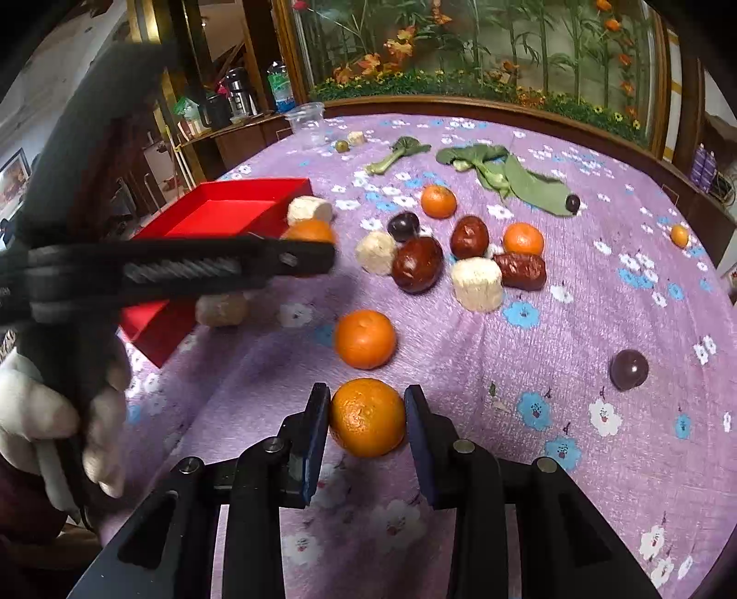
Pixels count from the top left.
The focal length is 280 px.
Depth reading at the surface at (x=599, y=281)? 6.9 inches
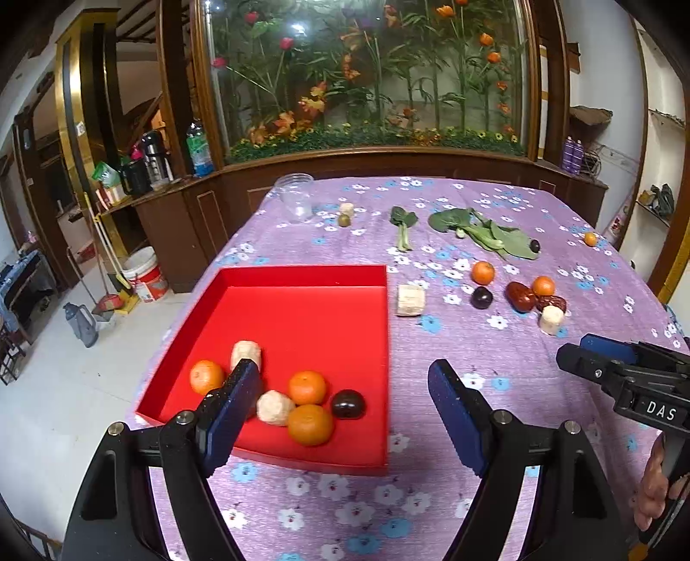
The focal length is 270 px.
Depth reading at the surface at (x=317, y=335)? 11.2 inches
